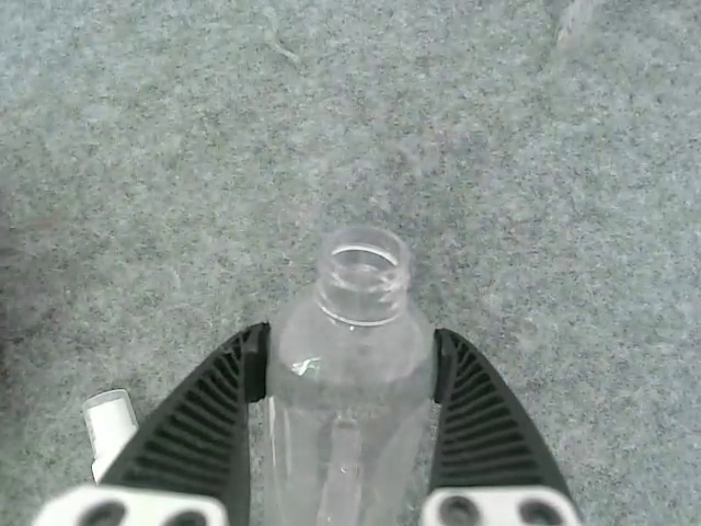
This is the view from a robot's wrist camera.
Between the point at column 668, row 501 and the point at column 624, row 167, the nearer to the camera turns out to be the point at column 668, row 501.
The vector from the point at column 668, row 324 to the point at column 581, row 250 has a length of 5.2 centimeters.
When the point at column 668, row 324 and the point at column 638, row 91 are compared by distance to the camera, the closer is the point at column 668, row 324.
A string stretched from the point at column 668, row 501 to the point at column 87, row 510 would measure 22.7 centimeters.
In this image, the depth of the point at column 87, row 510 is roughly 6.9 centimeters.
